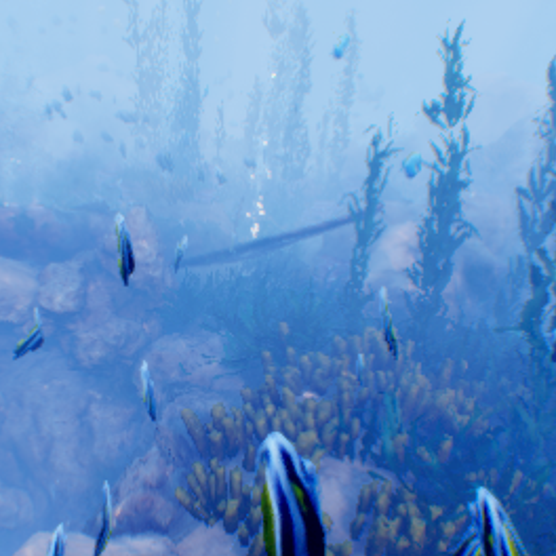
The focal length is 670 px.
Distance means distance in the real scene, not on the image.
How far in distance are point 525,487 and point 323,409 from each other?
8.62ft

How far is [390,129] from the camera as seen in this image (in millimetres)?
66578

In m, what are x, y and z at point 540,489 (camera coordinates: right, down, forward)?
(2.95, 2.48, 8.04)

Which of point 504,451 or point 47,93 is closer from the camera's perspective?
point 504,451

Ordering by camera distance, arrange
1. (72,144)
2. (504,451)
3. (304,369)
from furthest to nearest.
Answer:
(72,144)
(304,369)
(504,451)

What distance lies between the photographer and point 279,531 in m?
2.17

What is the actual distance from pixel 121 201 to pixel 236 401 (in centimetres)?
1388

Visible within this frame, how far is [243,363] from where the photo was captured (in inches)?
474

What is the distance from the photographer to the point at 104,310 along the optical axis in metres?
13.9

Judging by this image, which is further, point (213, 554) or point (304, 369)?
point (304, 369)

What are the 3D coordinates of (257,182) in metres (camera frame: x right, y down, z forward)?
(-1.10, -4.03, 30.16)

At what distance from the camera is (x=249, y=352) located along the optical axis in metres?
12.5

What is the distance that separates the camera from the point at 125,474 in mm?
9159

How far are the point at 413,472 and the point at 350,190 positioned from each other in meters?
19.7

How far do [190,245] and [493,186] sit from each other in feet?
45.0

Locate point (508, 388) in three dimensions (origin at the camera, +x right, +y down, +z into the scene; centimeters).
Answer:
(343, 176, 1078)

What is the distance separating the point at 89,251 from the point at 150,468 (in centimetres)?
767

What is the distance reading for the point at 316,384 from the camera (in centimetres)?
1031

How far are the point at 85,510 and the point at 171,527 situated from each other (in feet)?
17.5

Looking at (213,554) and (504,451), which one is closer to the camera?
(213,554)

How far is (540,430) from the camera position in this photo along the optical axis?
29.1 ft

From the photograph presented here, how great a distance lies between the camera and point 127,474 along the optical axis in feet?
29.5

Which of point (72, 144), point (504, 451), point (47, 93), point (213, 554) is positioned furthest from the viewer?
point (47, 93)
